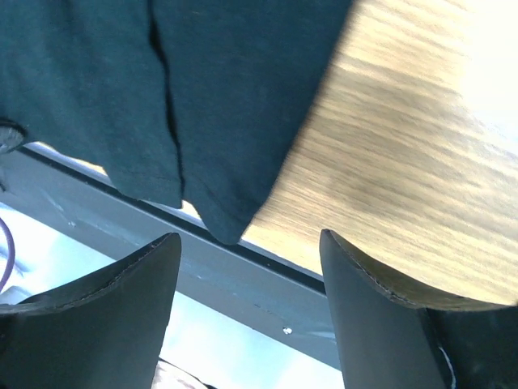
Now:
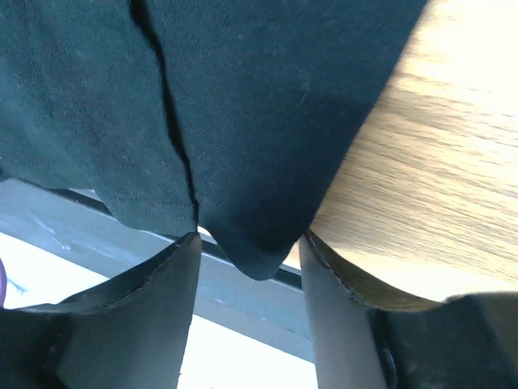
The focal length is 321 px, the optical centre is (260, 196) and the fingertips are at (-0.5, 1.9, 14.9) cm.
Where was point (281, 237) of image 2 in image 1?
[246, 208]
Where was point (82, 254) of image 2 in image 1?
[84, 231]
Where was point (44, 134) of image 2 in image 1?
[68, 115]
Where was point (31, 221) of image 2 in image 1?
[44, 199]
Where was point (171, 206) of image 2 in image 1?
[163, 180]
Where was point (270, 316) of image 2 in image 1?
[240, 292]
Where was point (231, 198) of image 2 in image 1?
[210, 177]
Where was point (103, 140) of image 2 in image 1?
[116, 124]
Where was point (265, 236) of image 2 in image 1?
[235, 207]
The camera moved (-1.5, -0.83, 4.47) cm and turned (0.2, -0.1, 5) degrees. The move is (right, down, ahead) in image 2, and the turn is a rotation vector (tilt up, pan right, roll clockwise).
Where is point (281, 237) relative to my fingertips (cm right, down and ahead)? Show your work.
Same point in image 1: (246, 208)
Lens distortion: small
With the camera's turn undone = (246, 208) rotated by (-0.2, 0.1, -5) degrees = (248, 210)
Shift in x = 248 - 281 = -33 px
Pixels from centre = 248 - 260 = -12 px
Depth = (focal length × move right - pixels from centre × move ahead) / shift = (321 × (-1.5) - (-12) × 4.47) / (-33) = (-481.5 - (-53.64)) / (-33) = -427.86 / (-33) = 13.0 cm
Right of the camera = (x - centre x) × depth / focal length = (281 - 260) × 13.0 / 321 = 0.9 cm
Down from the camera = (y - centre y) × depth / focal length = (237 - 196) × 13.0 / 321 = 1.7 cm
From the fingertips = (right, down, depth) - fingertips = (0.9, 1.7, 13.0) - (-0.5, 1.9, 14.9) = (1.4, -0.2, -1.9) cm
Would closing now pinch that exact spot? maybe
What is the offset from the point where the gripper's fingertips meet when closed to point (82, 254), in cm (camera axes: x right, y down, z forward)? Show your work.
Same point in image 1: (84, 231)
Lens distortion: small
With the camera's turn undone = (84, 231) rotated by (-0.2, 0.1, -5) degrees = (88, 247)
Shift in y = 247 - 254 = -7 px, too small to triangulate
Estimated depth ≈ 26.6 cm
Right of the camera ≈ -15.0 cm
Down from the camera ≈ 4.9 cm
From the fingertips = (right, down, depth) - fingertips = (-15.0, 4.9, 26.6) - (-0.5, 1.9, 14.9) = (-14.5, 3.0, 11.7) cm
Would closing now pinch that exact spot? no
